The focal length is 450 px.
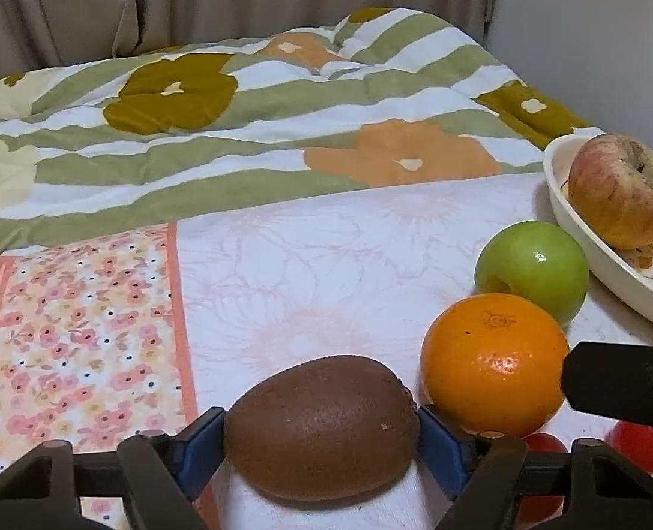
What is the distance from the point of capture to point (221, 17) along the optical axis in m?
1.065

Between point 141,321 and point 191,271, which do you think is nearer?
point 141,321

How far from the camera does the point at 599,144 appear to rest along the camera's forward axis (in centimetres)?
21.8

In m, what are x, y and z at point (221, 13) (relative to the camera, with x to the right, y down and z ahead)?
(-0.279, -0.692, 1.057)

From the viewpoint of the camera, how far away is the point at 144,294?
0.683 ft

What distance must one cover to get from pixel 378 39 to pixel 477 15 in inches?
19.12

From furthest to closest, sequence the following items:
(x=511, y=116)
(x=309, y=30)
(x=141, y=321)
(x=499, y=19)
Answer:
(x=499, y=19), (x=309, y=30), (x=511, y=116), (x=141, y=321)

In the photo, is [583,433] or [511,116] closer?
[583,433]

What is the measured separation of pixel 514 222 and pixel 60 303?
0.264 m

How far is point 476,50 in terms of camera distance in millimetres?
913

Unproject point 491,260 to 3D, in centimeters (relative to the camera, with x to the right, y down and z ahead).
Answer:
(7.0, -0.3, 18.3)

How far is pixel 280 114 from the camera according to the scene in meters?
0.705

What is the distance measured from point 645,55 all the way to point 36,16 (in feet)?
4.665

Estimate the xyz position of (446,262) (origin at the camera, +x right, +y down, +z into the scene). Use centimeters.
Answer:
(6.4, -0.2, 23.2)

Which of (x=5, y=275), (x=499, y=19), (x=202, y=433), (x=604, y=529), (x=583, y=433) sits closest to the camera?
(x=604, y=529)

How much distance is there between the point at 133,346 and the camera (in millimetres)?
186

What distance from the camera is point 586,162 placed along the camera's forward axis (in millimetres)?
221

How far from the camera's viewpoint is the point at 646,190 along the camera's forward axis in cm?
19.9

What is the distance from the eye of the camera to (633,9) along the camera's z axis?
714 millimetres

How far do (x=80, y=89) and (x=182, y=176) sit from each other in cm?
48.3

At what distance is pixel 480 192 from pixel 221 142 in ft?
1.566

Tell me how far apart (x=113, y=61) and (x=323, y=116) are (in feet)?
1.760

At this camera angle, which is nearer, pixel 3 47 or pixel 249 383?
pixel 249 383
